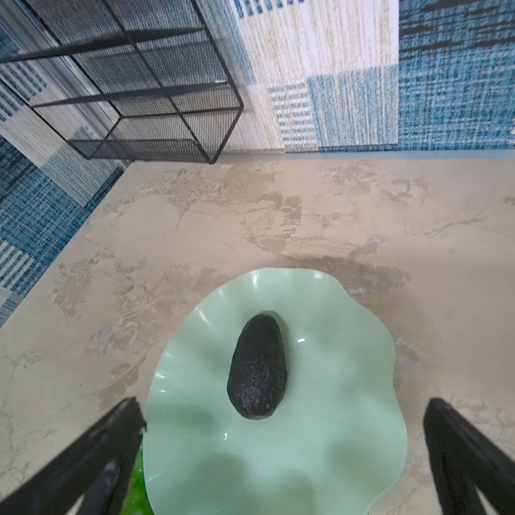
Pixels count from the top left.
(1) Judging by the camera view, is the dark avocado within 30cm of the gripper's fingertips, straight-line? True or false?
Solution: true
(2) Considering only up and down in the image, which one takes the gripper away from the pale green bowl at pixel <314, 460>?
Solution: up
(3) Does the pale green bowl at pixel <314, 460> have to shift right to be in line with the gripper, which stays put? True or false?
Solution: false
